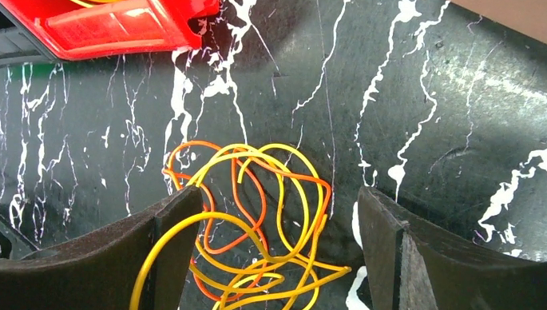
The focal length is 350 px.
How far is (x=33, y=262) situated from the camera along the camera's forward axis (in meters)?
0.07

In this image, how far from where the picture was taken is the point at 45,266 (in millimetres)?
63

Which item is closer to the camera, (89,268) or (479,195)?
(89,268)

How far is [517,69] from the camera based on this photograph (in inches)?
4.76

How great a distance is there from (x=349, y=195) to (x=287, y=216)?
37 millimetres

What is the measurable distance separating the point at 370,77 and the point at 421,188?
0.175ft

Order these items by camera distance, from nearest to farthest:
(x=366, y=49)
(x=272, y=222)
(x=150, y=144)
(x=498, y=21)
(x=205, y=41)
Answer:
1. (x=498, y=21)
2. (x=366, y=49)
3. (x=272, y=222)
4. (x=205, y=41)
5. (x=150, y=144)

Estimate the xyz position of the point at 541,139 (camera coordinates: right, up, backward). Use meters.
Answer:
(0.097, 0.006, -0.118)

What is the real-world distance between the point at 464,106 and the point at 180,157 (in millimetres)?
163

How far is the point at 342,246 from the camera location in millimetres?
163

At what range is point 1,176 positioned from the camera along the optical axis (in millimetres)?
370

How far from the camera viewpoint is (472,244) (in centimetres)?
8.1

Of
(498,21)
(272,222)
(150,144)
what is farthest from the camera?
(150,144)

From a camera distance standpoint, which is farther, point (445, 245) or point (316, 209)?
point (316, 209)

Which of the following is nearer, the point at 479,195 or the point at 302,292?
the point at 479,195

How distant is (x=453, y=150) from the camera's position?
13.4 cm

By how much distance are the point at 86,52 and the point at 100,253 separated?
0.581ft

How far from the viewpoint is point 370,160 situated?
154 millimetres

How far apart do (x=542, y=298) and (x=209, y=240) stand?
0.19 m

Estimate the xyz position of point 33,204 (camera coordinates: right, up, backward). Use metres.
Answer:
(-0.223, -0.047, -0.335)

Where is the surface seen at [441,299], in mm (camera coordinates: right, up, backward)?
(33, -28, -65)

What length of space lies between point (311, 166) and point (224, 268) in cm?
7.3

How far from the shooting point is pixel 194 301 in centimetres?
22.0
